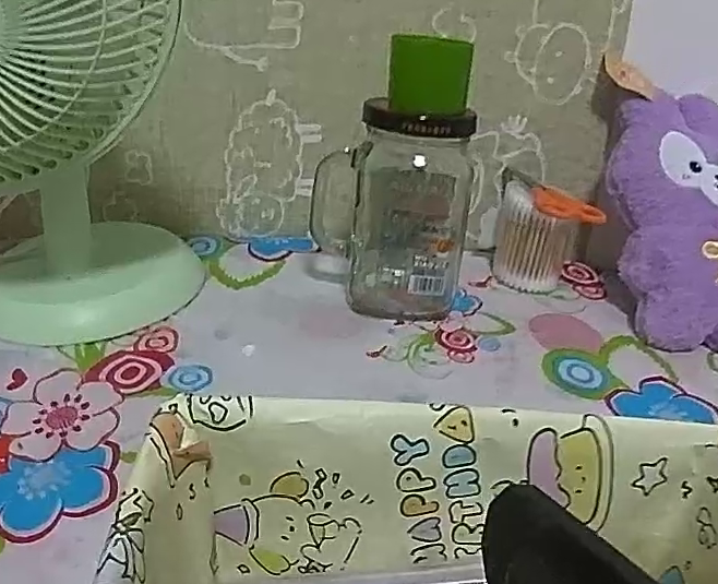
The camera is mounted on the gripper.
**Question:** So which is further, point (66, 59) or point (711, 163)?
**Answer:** point (711, 163)

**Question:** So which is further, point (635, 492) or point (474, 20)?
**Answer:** point (474, 20)

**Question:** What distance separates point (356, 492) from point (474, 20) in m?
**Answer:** 0.422

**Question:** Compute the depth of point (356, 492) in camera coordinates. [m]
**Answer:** 0.199

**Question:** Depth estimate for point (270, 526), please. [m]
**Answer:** 0.204

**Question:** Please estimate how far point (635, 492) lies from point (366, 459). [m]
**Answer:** 0.094

